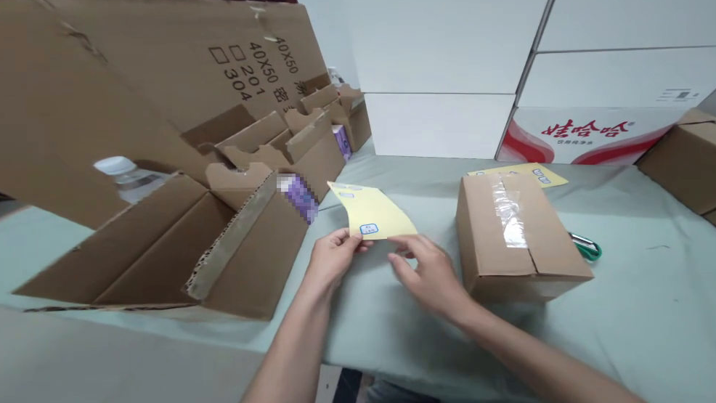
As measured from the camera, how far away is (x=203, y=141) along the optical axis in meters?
0.432

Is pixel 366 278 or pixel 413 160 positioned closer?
pixel 366 278

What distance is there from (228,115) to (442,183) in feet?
1.549

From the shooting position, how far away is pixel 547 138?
18.68 inches

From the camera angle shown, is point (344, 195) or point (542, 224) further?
point (344, 195)

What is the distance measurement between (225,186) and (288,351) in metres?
0.308

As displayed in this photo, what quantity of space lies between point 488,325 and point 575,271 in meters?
0.112

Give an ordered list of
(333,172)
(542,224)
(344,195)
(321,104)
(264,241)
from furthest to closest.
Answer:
(321,104)
(333,172)
(344,195)
(264,241)
(542,224)

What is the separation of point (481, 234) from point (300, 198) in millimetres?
349

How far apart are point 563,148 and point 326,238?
0.625 meters

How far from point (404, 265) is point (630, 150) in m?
0.682

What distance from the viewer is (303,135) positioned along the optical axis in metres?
0.443

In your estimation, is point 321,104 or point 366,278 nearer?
point 366,278

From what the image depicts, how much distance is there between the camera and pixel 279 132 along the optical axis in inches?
22.61

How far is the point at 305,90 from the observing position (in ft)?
2.129

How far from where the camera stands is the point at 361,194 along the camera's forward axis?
465 millimetres

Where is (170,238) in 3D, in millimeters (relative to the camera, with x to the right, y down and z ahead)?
(-243, 64, 368)

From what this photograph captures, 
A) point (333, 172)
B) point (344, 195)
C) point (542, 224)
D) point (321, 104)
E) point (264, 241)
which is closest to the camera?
point (542, 224)

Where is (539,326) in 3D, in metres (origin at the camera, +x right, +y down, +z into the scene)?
(0.239, 0.221, 0.271)

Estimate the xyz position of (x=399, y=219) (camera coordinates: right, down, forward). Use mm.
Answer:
(72, 42, 400)

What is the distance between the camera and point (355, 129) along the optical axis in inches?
27.04

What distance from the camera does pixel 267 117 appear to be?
539 mm

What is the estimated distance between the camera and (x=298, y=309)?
28.4 centimetres
